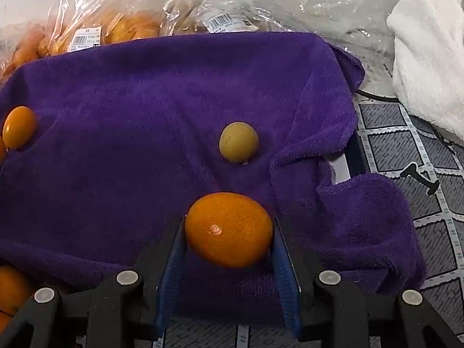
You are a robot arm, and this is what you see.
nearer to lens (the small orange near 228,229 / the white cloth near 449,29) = The small orange
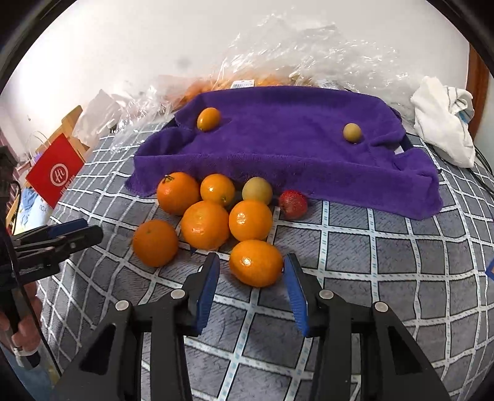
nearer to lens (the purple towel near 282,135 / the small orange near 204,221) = The small orange
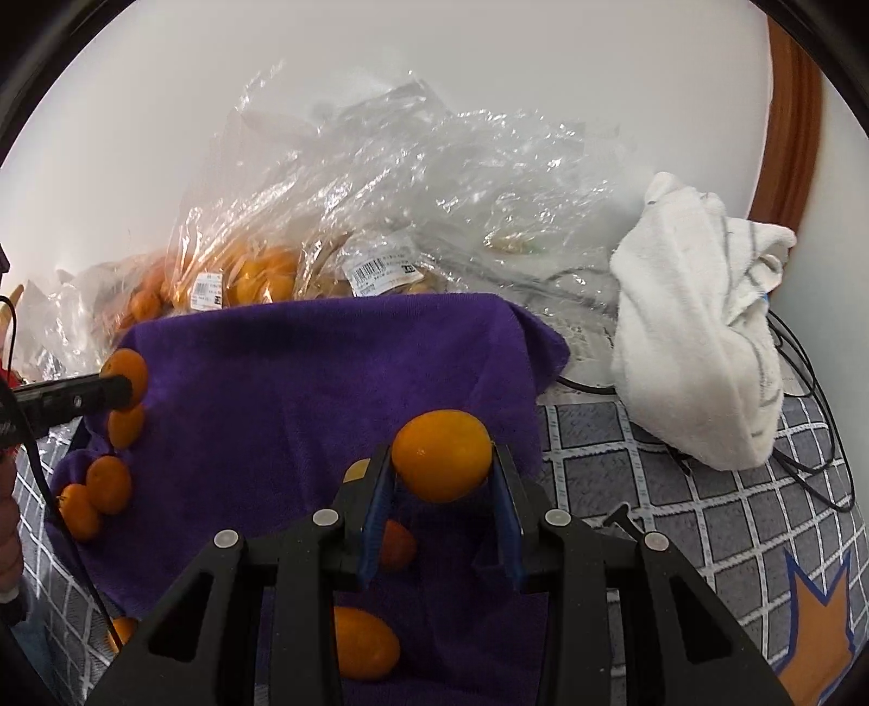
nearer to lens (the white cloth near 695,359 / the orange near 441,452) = The orange
